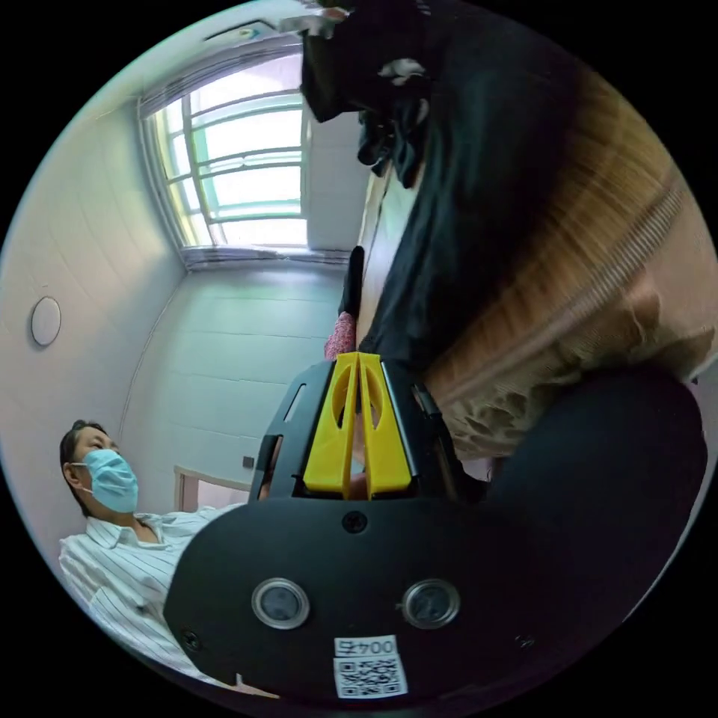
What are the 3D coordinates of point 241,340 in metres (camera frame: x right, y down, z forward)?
(-1.595, -0.344, 2.616)

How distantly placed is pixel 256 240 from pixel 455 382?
12.733ft

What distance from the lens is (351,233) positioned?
2691mm

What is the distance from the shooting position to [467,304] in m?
0.184

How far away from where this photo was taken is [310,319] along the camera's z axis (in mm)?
2876

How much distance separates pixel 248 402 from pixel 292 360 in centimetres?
76.7

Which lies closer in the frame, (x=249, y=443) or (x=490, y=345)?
(x=490, y=345)

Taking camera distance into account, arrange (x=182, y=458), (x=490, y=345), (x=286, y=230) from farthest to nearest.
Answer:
(x=286, y=230) > (x=182, y=458) > (x=490, y=345)

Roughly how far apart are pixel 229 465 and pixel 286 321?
2.021m

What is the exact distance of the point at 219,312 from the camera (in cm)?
274.0

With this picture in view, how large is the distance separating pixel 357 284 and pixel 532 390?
135.9 cm

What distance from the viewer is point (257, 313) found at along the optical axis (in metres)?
2.812

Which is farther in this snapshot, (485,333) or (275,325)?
(275,325)

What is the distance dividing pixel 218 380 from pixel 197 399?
38.8 centimetres

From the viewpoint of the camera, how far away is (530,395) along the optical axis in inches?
5.88

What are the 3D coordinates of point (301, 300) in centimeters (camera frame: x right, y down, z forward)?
(-83.8, -97.7, 298.2)

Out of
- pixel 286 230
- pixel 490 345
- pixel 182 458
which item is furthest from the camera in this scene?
pixel 286 230

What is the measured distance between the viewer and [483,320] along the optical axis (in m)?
0.181

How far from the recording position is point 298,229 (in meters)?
2.796

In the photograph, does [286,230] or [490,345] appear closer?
[490,345]

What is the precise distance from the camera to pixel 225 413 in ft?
7.320

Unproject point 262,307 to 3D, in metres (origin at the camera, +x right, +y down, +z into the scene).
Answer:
(-1.414, -0.872, 2.864)

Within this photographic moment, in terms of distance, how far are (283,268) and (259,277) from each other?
1.361 feet
